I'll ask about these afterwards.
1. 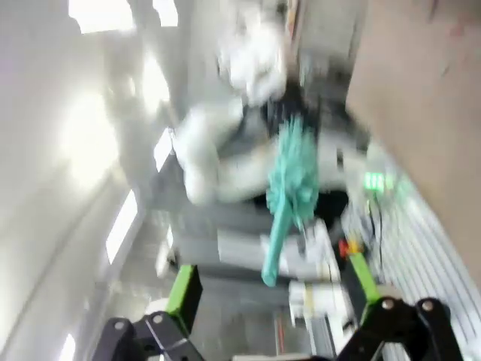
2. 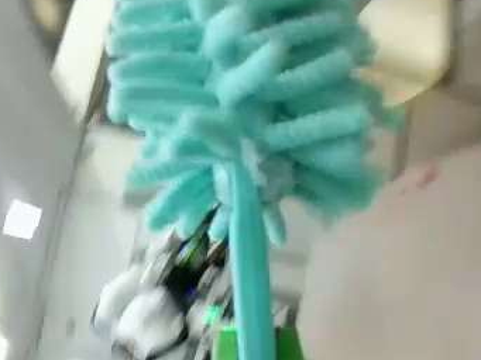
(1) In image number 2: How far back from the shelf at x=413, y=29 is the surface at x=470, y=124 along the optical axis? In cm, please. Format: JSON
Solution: {"value_cm": 17}
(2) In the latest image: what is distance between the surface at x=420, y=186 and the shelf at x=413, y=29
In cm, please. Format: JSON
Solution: {"value_cm": 34}
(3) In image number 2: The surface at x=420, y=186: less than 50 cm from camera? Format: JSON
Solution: {"value": false}
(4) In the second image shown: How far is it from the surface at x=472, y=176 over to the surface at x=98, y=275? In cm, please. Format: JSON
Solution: {"value_cm": 476}
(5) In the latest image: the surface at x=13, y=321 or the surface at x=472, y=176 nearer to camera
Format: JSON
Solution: {"value": "surface at x=472, y=176"}
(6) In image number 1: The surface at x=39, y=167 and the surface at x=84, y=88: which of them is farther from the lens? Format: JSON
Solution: {"value": "surface at x=84, y=88"}
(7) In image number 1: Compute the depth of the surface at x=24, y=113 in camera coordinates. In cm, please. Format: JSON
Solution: {"value_cm": 149}
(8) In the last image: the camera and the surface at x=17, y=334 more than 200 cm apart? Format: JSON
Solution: {"value": true}
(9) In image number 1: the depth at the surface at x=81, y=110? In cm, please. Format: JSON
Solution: {"value_cm": 217}
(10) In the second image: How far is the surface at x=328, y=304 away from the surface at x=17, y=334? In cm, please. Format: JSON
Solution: {"value_cm": 431}
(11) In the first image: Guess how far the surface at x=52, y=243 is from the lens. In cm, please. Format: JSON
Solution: {"value_cm": 193}
